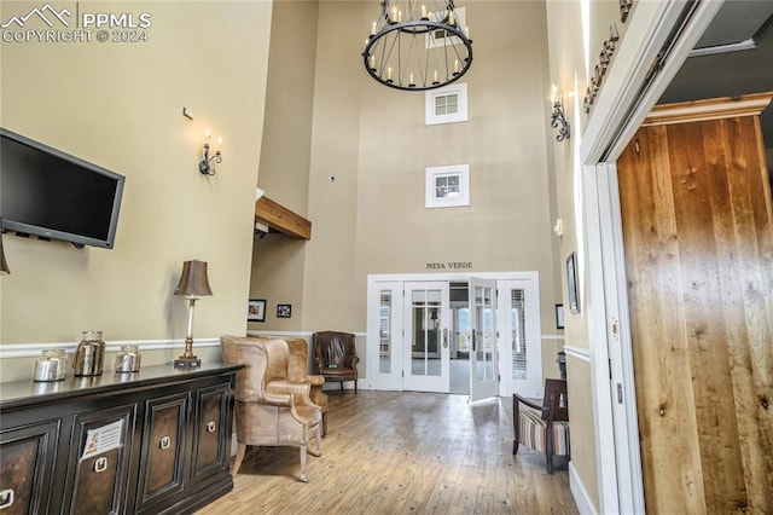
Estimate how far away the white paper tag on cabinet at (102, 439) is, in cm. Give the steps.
Endpoints: (80, 459), (123, 419)
True span ≈ 29.8 cm
Span in the image = sqrt((123 - 80)^2 + (459 - 419)^2) = 59 px
Focal length ≈ 400 px
Distance from the camera = focal length * true span / span in the image = 400 * 29.8 / 59 = 202.0 cm
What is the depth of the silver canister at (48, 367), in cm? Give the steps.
Endpoints: (34, 365), (67, 365)
True span ≈ 16.8 cm
Span in the image = 67 - 34 = 33 px
Distance from the camera = focal length * true span / span in the image = 400 * 16.8 / 33 = 203.6 cm
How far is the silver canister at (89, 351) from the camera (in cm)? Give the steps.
Endpoints: (91, 330), (87, 377)
True span ≈ 26.2 cm
Span in the image = sqrt((91 - 87)^2 + (377 - 330)^2) = 47 px
Distance from the camera = focal length * true span / span in the image = 400 * 26.2 / 47 = 223.0 cm
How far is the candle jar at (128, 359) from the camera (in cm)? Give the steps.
Endpoints: (128, 345), (128, 373)
True span ≈ 17.3 cm
Span in the image = 373 - 345 = 28 px
Distance from the camera = focal length * true span / span in the image = 400 * 17.3 / 28 = 247.1 cm
